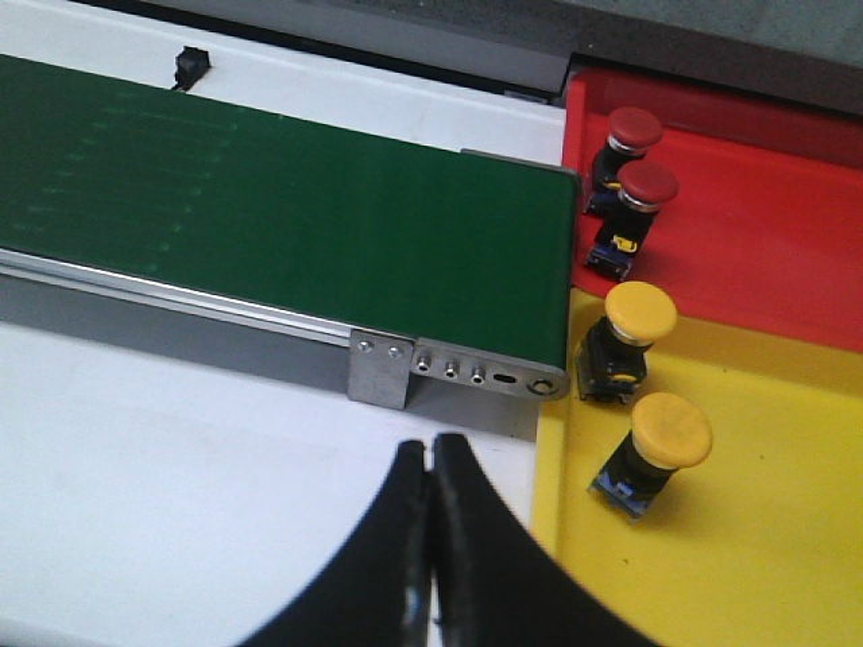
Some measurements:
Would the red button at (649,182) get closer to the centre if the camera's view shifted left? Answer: no
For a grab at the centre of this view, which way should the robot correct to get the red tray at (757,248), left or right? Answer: right
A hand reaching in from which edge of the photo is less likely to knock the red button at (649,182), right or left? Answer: left
